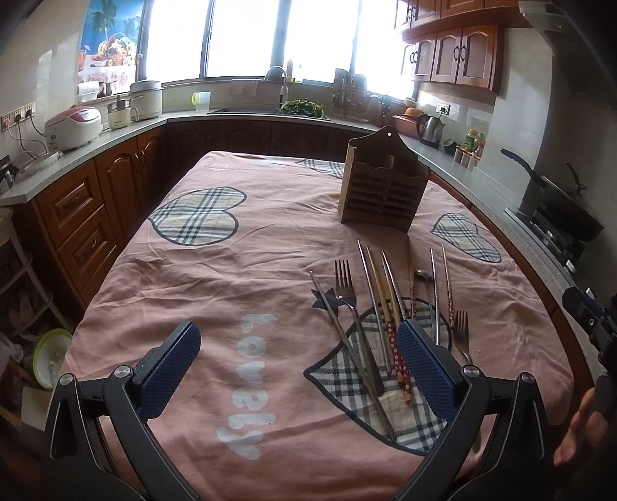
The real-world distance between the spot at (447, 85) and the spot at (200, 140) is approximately 1646 mm.
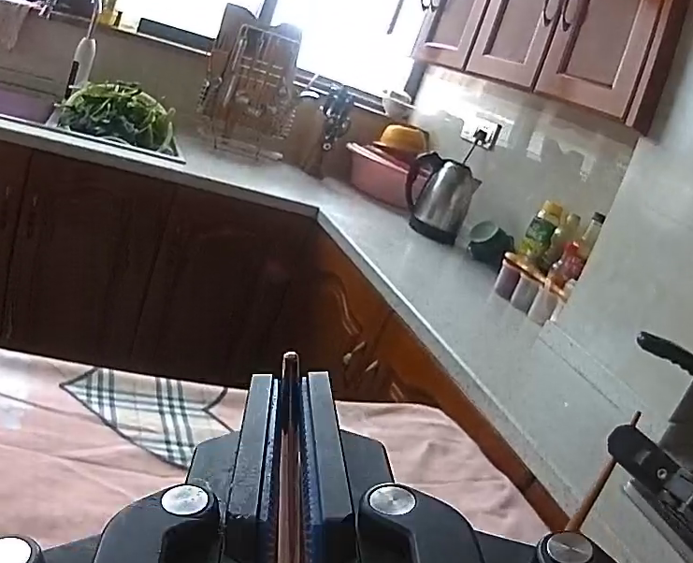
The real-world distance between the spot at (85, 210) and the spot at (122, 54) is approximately 629 mm.
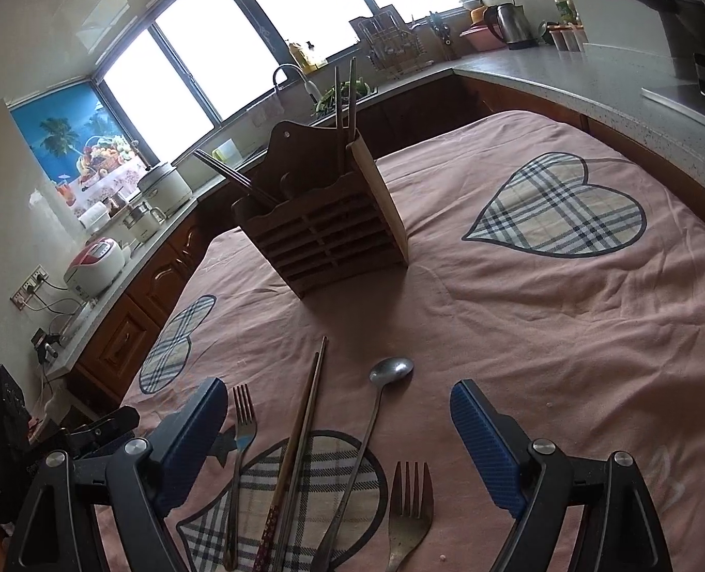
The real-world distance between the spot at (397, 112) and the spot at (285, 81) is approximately 855 mm.
